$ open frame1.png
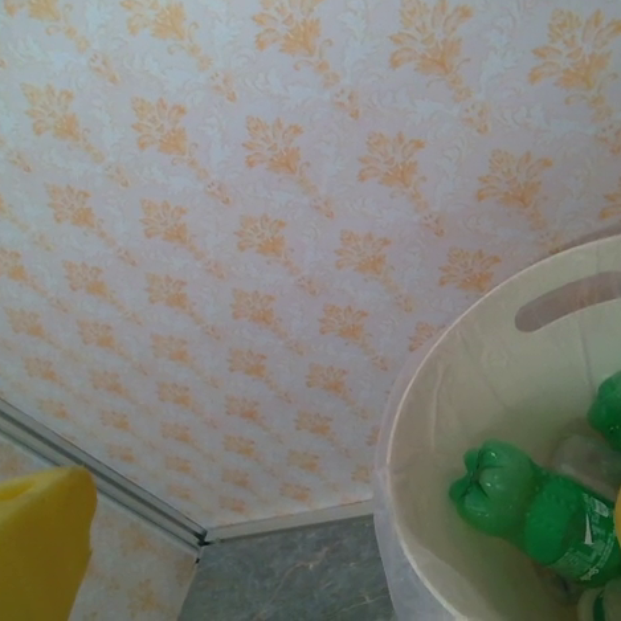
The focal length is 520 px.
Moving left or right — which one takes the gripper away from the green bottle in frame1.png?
left
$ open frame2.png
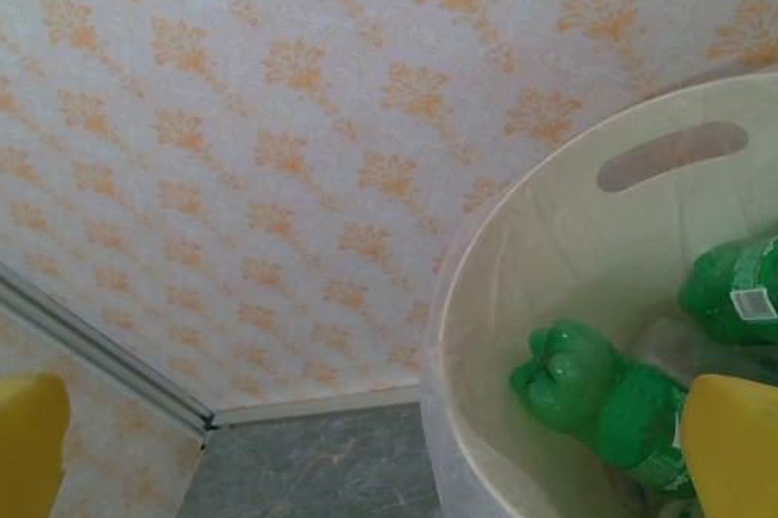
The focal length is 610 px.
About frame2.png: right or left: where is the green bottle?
right
